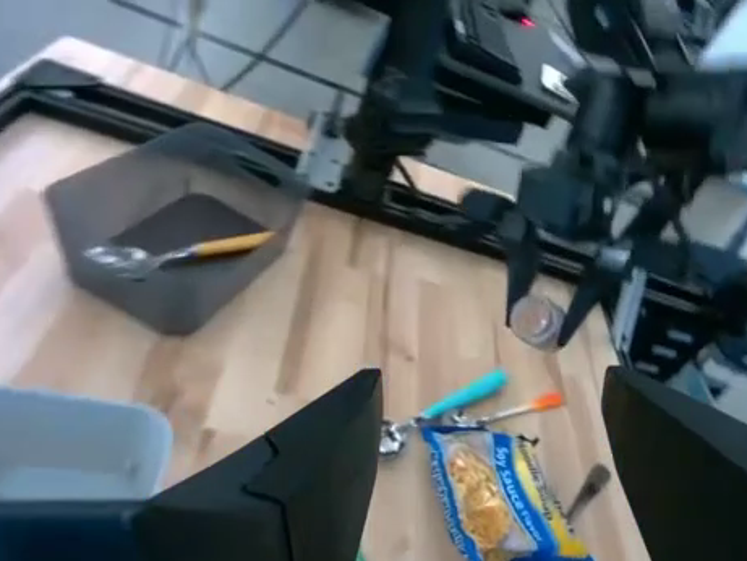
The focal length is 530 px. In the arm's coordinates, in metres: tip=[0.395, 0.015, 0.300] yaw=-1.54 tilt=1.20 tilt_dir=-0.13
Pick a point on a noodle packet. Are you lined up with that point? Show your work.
Noodle packet: at (511, 532)
Going straight down, the gripper lands: below the picture
Offset right in the picture ≈ 0.152 m
Offset up in the picture ≈ 0.100 m
Picture right, in the arm's axes = (cos(yaw), sin(yaw)) = (cos(-1.54), sin(-1.54)) = (0.031, -1.000)
Picture up, in the arm's axes = (-sin(yaw), cos(yaw)) = (1.000, 0.031)
Move = offset right * picture right + offset up * picture up = 0.152 * (0.031, -1.000) + 0.100 * (1.000, 0.031) = (0.105, -0.149) m
Target = tip + move = (0.395, 0.015) + (0.105, -0.149) = (0.500, -0.134) m
Distance to move = sqrt(0.105^2 + (-0.149)^2) = 0.182 m
Lined up (within 0.02 m)? 0.182 >= 0.02, so no
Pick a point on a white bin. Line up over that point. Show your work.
White bin: at (20, 445)
Going straight down, the gripper lands: below the picture
Offset right in the picture ≈ -0.179 m
Offset up in the picture ≈ 0.105 m
Picture right, in the arm's axes = (cos(yaw), sin(yaw)) = (cos(-1.54), sin(-1.54)) = (0.031, -1.000)
Picture up, in the arm's axes = (-sin(yaw), cos(yaw)) = (1.000, 0.031)
Move = offset right * picture right + offset up * picture up = -0.179 * (0.031, -1.000) + 0.105 * (1.000, 0.031) = (0.099, 0.182) m
Target = tip + move = (0.395, 0.015) + (0.099, 0.182) = (0.494, 0.197) m
Distance to move = sqrt(0.099^2 + 0.182^2) = 0.207 m
Lined up to begin with (within 0.02 m)? 0.207 >= 0.02, so no
